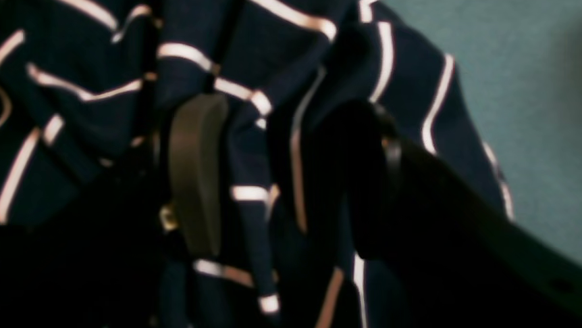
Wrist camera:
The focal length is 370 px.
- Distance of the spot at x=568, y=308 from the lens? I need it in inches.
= 1.9
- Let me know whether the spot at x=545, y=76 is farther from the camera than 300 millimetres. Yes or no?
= no
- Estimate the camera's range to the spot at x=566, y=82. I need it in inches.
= 6.5
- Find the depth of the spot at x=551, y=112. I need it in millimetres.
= 166
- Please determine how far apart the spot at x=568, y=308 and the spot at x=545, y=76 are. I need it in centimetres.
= 15.3
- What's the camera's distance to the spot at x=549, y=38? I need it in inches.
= 6.6
